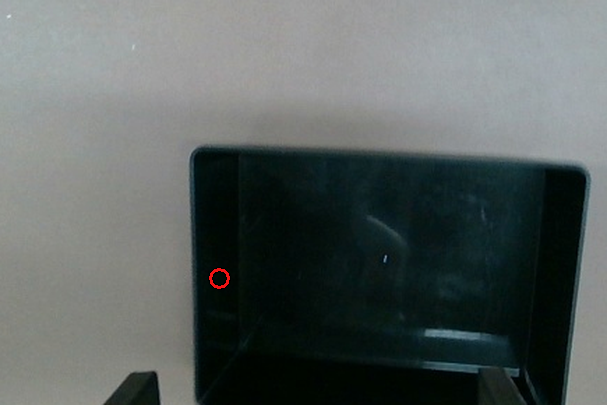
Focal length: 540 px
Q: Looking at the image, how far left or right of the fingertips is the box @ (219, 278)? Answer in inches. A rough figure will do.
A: 5 inches to the left
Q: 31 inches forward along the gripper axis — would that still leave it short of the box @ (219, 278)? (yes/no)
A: no
